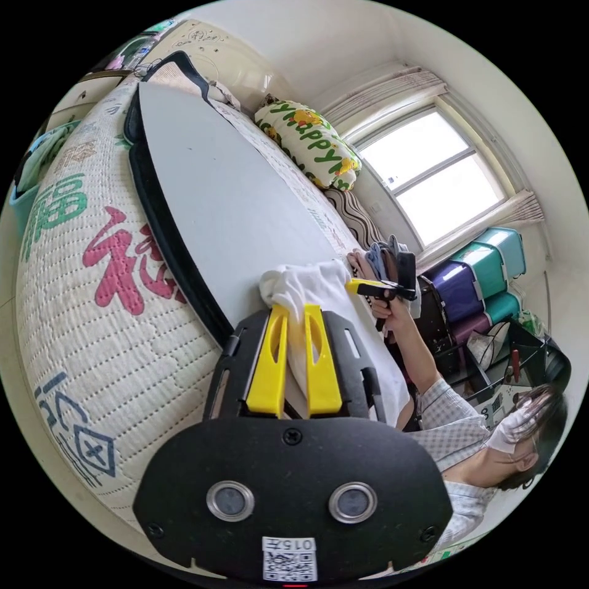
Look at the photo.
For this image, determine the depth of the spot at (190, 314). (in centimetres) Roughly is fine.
14 centimetres
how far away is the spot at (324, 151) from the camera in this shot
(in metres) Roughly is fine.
1.17 metres
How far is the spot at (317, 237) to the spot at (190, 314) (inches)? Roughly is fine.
17 inches
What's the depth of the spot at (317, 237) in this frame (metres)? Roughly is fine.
0.50 metres
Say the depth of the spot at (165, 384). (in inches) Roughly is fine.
4 inches
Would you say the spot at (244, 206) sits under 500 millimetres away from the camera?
Yes
